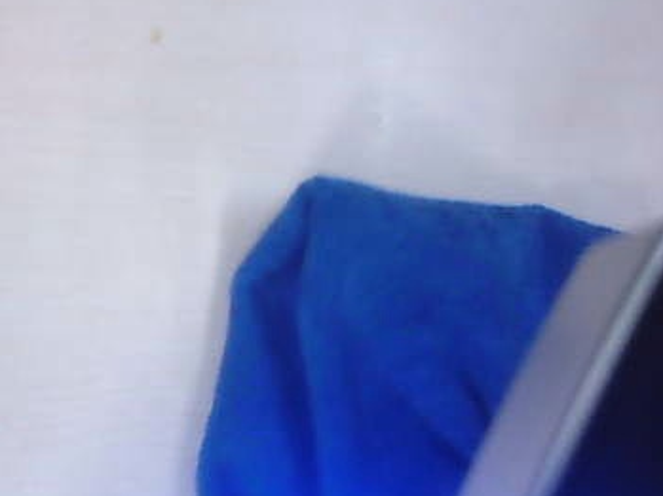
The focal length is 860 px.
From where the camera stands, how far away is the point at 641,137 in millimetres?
291

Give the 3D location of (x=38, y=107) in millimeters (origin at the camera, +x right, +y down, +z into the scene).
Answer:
(-75, -36, 219)

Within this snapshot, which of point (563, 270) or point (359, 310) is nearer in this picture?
point (359, 310)

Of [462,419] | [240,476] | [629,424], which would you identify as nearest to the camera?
[629,424]

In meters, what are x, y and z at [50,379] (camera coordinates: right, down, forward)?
(-0.074, 0.034, 0.223)

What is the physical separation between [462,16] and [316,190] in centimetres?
7.4

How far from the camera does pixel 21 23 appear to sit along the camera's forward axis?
0.712 feet

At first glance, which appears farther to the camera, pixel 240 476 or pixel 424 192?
pixel 424 192

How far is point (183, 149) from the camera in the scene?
0.767 ft

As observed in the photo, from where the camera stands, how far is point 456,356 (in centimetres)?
24.7

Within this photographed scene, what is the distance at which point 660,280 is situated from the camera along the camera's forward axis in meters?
0.142

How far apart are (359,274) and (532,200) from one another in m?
0.073

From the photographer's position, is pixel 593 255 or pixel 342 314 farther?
pixel 342 314

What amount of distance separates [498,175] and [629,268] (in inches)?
5.15

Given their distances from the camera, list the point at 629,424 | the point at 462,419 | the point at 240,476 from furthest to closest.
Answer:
the point at 462,419
the point at 240,476
the point at 629,424

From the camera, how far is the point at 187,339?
23.6cm

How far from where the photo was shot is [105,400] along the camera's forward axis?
0.228 meters

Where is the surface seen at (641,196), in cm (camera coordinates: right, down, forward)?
(10.2, -1.7, 29.2)

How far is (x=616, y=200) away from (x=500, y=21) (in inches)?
2.78

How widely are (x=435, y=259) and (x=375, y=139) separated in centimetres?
4.1

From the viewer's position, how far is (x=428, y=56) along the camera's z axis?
0.856 feet

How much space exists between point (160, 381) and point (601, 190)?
0.154 meters

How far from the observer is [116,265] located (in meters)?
0.228
